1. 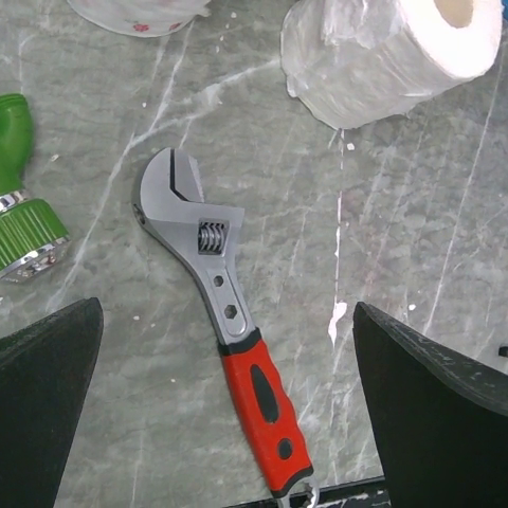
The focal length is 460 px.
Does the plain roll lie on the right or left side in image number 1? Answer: right
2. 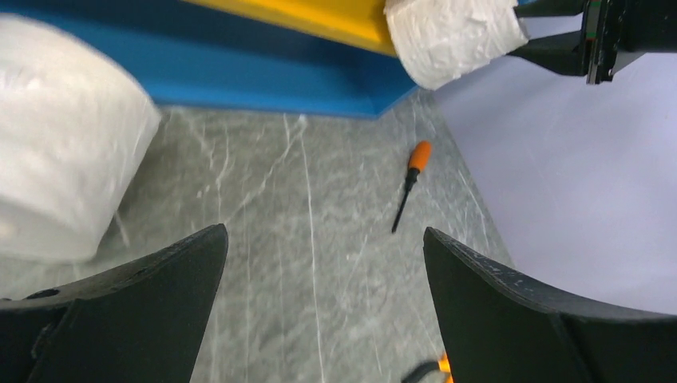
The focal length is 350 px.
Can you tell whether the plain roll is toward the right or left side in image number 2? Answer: left
